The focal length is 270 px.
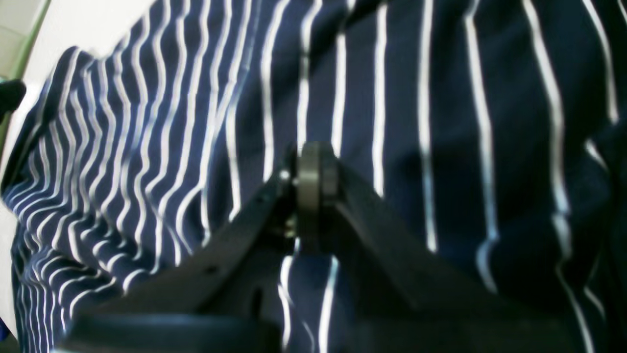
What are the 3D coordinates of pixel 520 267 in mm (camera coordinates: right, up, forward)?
(94, -41, 121)

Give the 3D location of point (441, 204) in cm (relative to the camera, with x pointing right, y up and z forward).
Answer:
(6.7, -1.4, 14.0)

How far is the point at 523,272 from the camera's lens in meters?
0.121

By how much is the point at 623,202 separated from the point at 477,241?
0.058 metres

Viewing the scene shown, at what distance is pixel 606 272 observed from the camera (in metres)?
0.110

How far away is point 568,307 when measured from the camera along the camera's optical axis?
0.113m

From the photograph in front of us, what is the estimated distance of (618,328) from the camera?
10.6cm

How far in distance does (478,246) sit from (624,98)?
0.093m

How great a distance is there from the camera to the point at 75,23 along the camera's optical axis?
1.297 ft

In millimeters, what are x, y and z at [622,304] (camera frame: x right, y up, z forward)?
(126, -52, 106)

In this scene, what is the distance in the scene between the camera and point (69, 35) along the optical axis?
0.396 meters

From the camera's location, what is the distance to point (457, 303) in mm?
49

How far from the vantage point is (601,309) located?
0.359 feet

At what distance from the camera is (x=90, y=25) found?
0.369 meters
